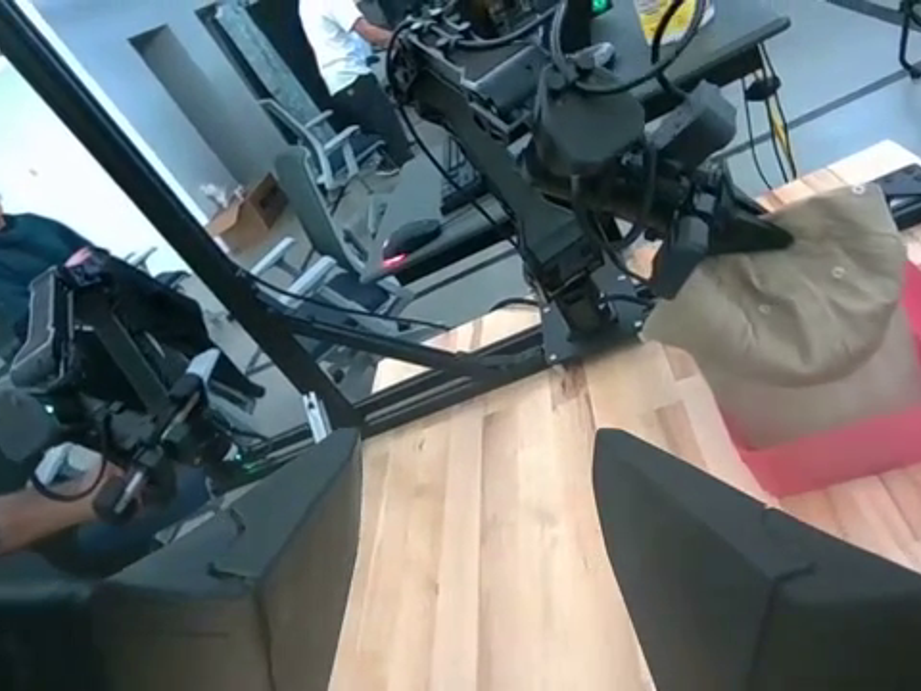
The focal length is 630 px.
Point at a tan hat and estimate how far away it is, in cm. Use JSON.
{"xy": [778, 315], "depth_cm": 49.8}
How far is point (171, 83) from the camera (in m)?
5.049
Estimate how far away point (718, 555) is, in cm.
7.0
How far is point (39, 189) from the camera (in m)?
4.555
